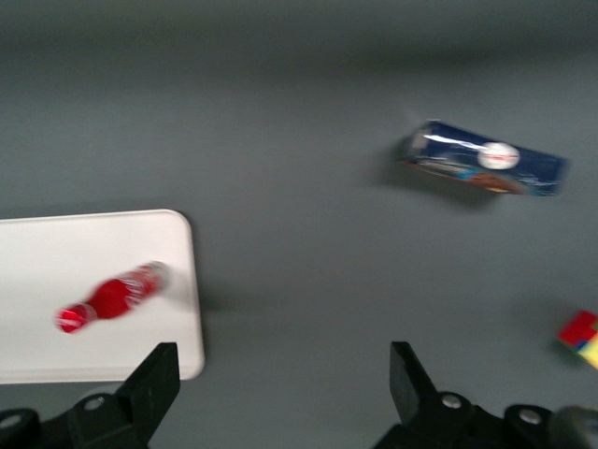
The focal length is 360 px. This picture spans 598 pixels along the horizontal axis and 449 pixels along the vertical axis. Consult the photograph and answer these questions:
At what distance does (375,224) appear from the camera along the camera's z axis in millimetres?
526

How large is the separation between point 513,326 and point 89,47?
0.75 m

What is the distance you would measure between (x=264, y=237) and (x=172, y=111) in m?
0.23

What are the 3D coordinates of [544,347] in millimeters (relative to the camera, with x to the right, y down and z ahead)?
(357, 182, 528)

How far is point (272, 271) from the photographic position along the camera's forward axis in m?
0.54

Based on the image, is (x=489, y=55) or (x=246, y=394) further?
(x=246, y=394)

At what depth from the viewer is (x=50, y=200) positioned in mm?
554

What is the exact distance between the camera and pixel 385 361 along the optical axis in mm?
546

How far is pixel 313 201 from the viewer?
0.53 meters

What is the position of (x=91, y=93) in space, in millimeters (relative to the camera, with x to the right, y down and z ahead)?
(-317, -197, 533)

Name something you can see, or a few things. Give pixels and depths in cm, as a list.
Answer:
- coke bottle [112,296]: 42.4 cm

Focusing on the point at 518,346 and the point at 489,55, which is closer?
the point at 489,55

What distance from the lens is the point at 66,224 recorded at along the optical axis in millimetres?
554

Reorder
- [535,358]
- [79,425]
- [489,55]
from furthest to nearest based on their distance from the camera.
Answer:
[535,358], [489,55], [79,425]

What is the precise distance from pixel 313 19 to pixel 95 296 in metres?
0.46

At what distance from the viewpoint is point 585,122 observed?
0.49 meters

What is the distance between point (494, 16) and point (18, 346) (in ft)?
2.87

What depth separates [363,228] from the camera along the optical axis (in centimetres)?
52.8
